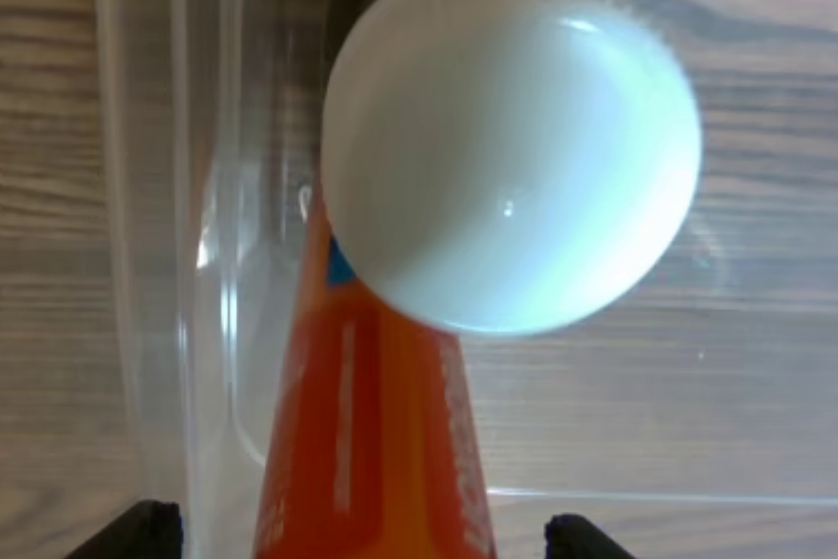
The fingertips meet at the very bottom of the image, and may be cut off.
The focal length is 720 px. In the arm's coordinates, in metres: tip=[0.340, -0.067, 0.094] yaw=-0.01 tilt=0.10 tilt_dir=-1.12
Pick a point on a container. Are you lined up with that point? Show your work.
Container: pixel (790, 418)
Where the gripper would land: (339, 210)
Error right in the picture: about 0.145 m
Error up in the picture: about -0.076 m
Picture right, in the arm's axes = (cos(yaw), sin(yaw)) = (cos(-0.01), sin(-0.01)) = (1.000, -0.010)
Picture up, in the arm's axes = (-sin(yaw), cos(yaw)) = (0.010, 1.000)
Move = error right * picture right + error up * picture up = 0.145 * (1.000, -0.010) + (-0.076) * (0.010, 1.000) = (0.144, -0.077) m
New position = tip + move = (0.340, -0.067) + (0.144, -0.077) = (0.484, -0.144) m
Length of the move = sqrt(0.144^2 + (-0.077)^2) = 0.163 m
Lined up (within 0.02 m)? 0.163 >= 0.02, so no
